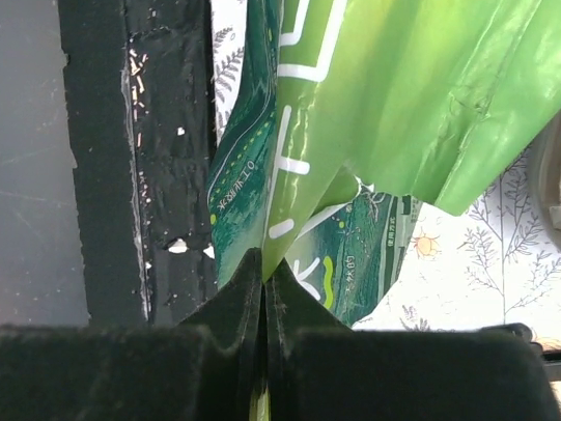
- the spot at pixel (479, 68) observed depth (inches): 5.2
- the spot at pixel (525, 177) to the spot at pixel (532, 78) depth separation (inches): 5.7
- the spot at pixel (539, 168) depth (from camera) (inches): 8.6
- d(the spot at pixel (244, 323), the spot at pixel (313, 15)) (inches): 2.9
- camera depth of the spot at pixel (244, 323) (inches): 3.2
